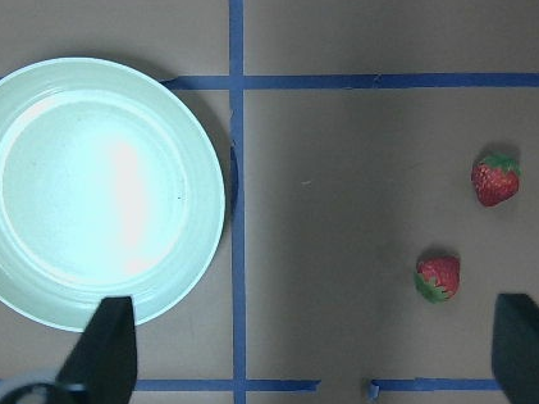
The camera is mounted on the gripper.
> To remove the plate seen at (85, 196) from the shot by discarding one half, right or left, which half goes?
left
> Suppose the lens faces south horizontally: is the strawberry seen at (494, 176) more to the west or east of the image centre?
west
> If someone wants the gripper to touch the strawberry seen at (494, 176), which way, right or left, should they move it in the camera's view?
right
